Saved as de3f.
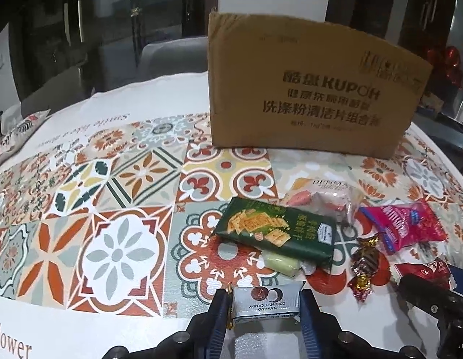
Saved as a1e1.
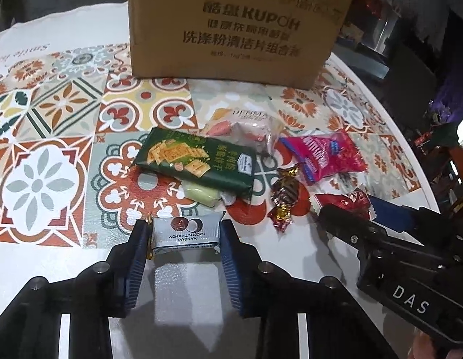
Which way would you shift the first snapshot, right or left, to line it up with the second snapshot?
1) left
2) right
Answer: 1
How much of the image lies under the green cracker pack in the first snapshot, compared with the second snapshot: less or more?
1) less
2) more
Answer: 1
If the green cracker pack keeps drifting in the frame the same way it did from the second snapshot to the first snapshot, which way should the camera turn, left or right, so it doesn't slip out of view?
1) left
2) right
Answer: 2
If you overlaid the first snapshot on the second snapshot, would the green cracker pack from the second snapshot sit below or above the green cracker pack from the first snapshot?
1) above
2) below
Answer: 1
